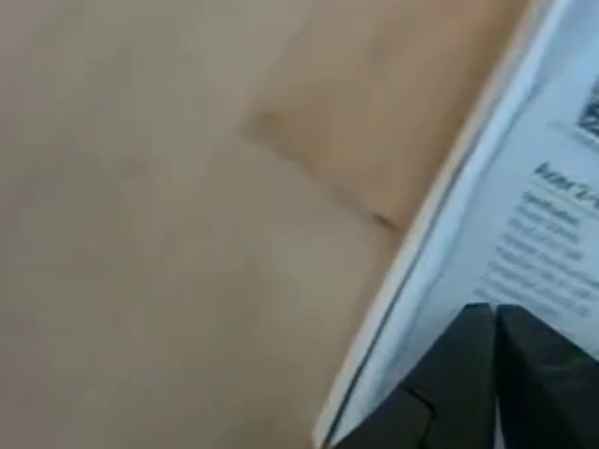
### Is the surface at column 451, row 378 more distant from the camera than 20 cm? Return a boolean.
False

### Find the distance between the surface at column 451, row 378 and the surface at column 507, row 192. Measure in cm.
4.4 cm

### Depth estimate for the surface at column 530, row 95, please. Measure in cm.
10.7 cm

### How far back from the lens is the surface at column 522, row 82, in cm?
10.7 cm

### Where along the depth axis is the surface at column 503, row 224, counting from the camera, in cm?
10.7 cm

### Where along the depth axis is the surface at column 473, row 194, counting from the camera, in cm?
10.7 cm

